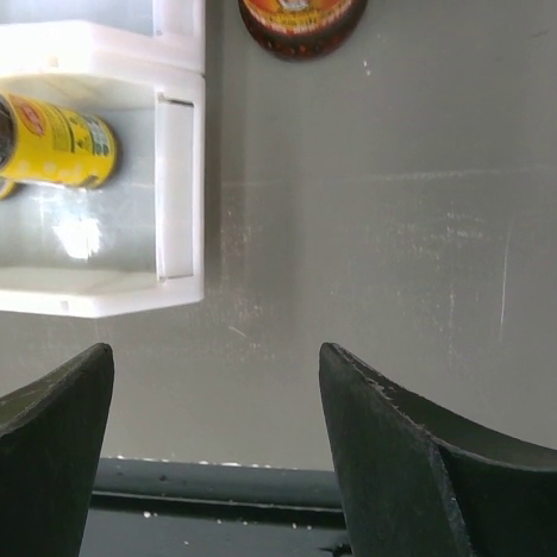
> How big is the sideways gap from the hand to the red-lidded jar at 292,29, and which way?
right 3.4 centimetres
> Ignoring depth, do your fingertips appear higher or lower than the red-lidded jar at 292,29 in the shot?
lower
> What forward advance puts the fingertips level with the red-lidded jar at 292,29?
around 14.6 centimetres
